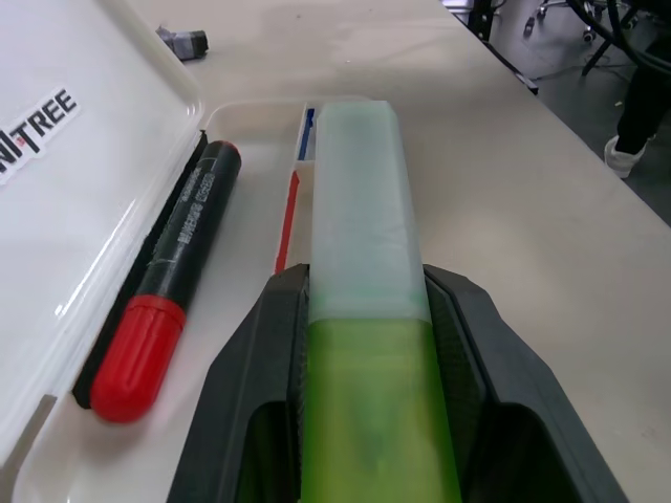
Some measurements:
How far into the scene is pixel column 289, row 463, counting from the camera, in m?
0.063 meters
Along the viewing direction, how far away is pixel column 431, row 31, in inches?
13.0 inches
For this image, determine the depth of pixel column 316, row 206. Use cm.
10.6 centimeters
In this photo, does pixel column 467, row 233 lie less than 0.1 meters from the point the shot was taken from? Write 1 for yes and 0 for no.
0
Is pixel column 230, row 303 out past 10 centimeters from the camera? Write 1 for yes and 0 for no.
1
